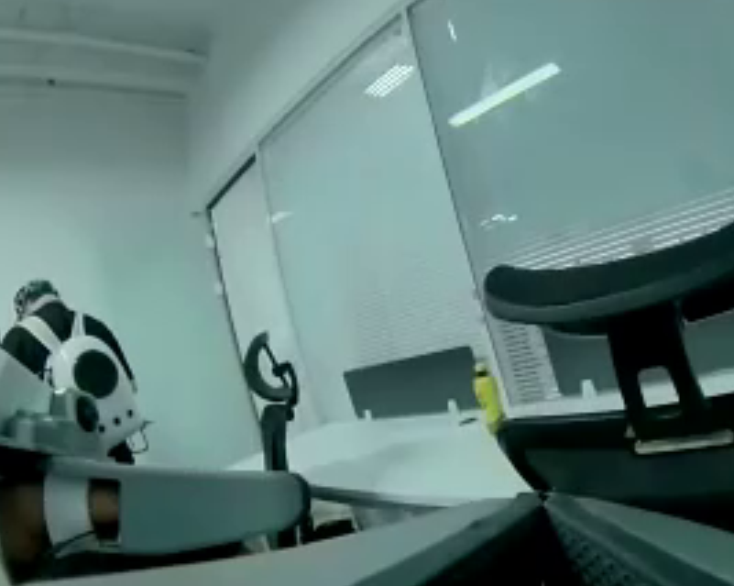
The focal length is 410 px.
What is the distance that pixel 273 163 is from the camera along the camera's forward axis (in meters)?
2.501

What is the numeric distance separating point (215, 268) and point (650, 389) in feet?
9.981

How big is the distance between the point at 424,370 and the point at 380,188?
79.0 cm

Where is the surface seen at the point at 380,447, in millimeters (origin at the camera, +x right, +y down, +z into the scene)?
(29, 549, 1489)

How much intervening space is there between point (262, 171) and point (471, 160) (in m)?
1.547

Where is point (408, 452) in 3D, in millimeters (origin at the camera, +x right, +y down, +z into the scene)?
(111, 512, 1318)

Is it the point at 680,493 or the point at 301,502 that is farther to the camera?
the point at 680,493

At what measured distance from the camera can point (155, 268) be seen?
317.9 centimetres

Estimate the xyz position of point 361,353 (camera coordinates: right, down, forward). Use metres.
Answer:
(-0.031, 0.284, 2.032)

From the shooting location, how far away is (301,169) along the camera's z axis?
2281 mm

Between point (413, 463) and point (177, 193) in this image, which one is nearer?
point (413, 463)

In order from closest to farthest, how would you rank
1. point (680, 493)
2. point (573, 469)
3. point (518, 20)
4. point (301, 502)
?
point (301, 502) → point (680, 493) → point (573, 469) → point (518, 20)

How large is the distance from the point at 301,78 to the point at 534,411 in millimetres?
2031

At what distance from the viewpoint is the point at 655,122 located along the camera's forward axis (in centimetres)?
91.7

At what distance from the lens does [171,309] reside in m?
3.136

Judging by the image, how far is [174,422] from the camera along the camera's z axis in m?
2.944

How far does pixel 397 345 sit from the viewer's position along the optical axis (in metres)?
1.831

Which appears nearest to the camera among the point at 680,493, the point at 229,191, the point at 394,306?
the point at 680,493

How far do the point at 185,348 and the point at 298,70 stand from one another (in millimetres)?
1992

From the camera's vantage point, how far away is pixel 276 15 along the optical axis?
240.3 cm

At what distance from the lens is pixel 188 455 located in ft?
9.565

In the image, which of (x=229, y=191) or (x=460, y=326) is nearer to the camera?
(x=460, y=326)

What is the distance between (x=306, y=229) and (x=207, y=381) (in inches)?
58.62
